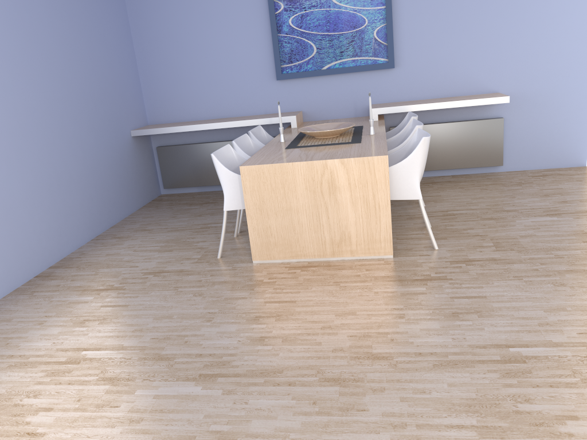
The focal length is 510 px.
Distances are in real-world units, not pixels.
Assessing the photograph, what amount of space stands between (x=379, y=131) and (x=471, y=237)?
4.03 feet

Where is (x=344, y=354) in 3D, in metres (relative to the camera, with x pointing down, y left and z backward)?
(0.65, -0.24, -2.43)

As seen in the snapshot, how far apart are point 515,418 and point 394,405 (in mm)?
447

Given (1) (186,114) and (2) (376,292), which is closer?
(2) (376,292)

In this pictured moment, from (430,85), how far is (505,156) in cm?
112

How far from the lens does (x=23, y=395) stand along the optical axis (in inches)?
94.0

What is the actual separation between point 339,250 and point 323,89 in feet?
8.36

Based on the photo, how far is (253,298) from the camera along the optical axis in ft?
10.3

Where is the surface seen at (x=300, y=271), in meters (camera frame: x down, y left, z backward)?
(0.35, -0.04, -3.46)

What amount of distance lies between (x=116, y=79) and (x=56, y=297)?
2.69 meters

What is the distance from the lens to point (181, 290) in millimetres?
3357

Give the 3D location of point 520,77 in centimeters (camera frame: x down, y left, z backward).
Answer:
(-145, -231, -518)

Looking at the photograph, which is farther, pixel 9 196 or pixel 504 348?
pixel 9 196

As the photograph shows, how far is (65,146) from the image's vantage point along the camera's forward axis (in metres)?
4.37

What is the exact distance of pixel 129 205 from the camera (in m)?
5.41

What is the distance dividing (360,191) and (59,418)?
85.4 inches

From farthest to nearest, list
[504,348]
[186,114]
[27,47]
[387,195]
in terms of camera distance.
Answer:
[186,114], [27,47], [387,195], [504,348]

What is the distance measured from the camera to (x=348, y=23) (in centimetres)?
520

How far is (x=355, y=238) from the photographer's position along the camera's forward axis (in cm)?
351

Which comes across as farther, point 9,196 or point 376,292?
point 9,196

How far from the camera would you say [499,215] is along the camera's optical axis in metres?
4.14

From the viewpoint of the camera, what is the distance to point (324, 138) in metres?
4.30

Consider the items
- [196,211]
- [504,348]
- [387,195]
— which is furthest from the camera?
[196,211]
